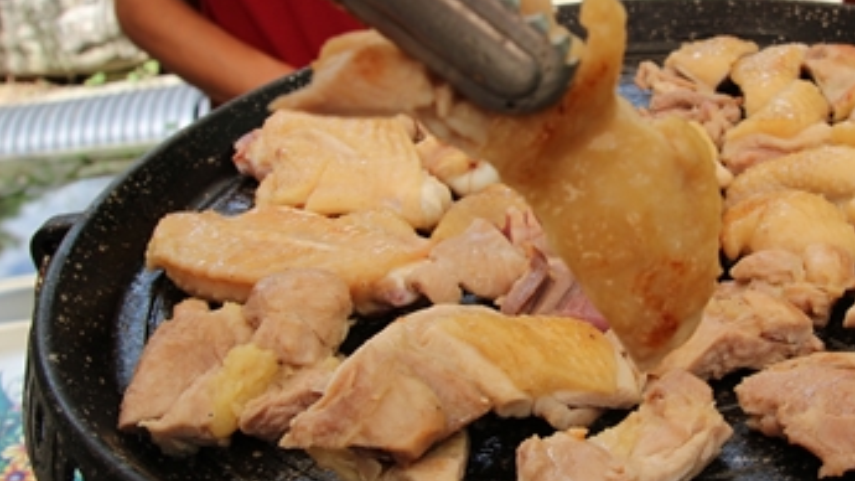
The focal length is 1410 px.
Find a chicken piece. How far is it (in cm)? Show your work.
Pixel: (573, 172)
Edge pixels: (360, 33), (717, 276)
Size in the image = √((717 - 360)² + (276 - 33)²) = 432 px
Real size ≈ 11.0 cm
Depth = focal length · real size / size in the image = 1410 · 11.0 / 432 = 35.9 cm
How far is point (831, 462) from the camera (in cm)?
36.7
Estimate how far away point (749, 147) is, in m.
0.492
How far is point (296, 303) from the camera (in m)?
0.408
